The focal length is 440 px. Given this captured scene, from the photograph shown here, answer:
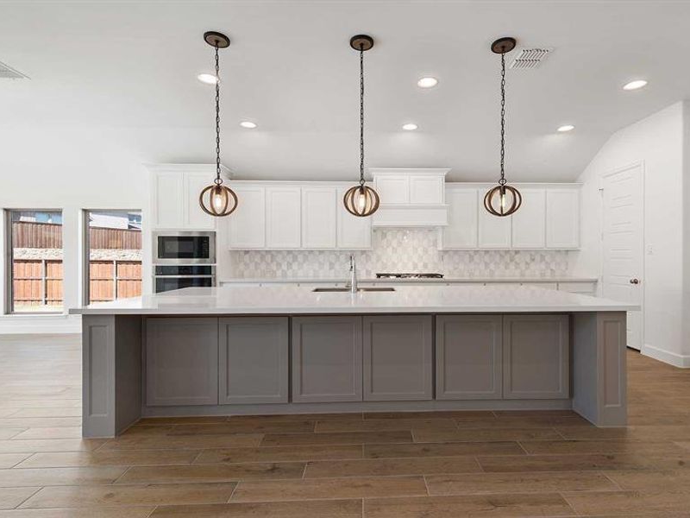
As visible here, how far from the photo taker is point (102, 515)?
2.13 meters

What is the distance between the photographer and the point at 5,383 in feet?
14.4

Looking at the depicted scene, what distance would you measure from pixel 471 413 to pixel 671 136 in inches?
152

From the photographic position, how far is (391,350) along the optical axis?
3.35m

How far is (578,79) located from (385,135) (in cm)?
247

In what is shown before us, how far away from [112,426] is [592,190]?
652 cm

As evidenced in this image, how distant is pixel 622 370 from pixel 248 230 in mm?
5266

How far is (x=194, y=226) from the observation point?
6304mm

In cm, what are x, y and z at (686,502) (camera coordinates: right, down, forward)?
(167, 119, 202)

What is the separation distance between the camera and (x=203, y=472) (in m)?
2.51

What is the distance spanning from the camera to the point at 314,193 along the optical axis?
6770 mm

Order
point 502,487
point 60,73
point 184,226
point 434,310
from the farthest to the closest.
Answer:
point 184,226, point 60,73, point 434,310, point 502,487

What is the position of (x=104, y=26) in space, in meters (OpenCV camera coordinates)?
(-1.73, -1.69, 3.29)

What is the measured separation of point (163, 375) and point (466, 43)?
348 centimetres

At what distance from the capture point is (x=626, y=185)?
17.5 ft

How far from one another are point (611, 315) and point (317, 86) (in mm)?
3288

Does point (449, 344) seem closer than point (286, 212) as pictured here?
Yes

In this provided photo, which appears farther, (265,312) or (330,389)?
(330,389)

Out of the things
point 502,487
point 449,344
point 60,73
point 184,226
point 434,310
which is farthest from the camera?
point 184,226

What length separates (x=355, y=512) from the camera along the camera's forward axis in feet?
6.76

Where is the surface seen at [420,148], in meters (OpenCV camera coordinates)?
(1.09, -1.56, 6.12)

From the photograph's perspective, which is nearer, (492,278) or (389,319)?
(389,319)

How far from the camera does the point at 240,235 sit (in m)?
6.78
